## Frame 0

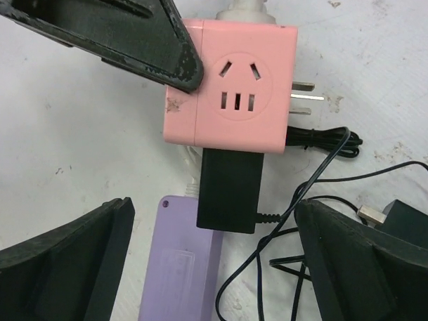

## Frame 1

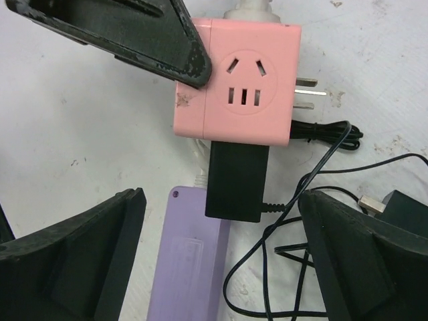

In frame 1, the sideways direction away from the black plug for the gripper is left.
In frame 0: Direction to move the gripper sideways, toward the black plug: right.
